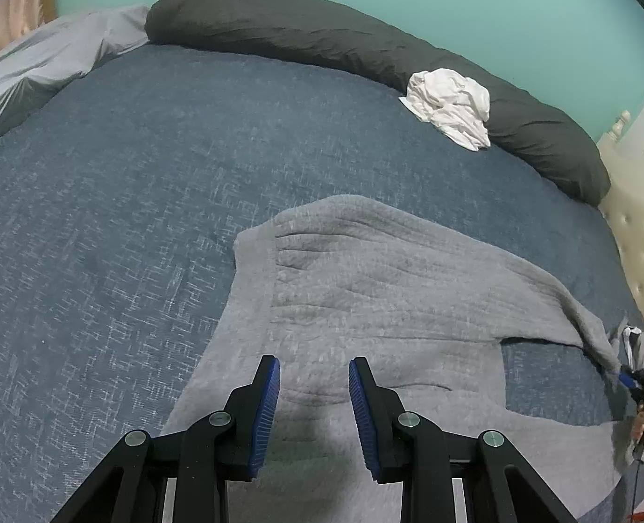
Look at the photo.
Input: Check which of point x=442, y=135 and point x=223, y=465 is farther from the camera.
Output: Of the two, point x=442, y=135 and point x=223, y=465, the farther is point x=442, y=135.
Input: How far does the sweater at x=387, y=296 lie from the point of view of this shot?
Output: The estimated depth of the sweater at x=387, y=296 from the camera is 25.3 cm.
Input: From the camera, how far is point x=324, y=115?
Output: Point x=324, y=115 is at a depth of 49.7 cm.
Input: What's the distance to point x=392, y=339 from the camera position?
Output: Looking through the camera, point x=392, y=339 is about 22.3 cm away.
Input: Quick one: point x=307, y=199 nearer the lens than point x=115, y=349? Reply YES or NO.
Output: NO
